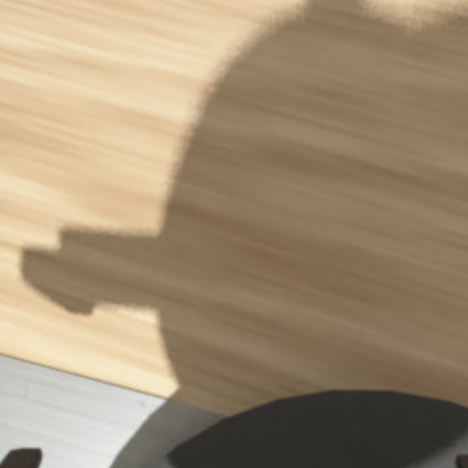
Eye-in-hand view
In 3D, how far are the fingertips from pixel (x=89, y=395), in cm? 6.0
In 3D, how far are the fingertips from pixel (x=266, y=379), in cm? 3.7
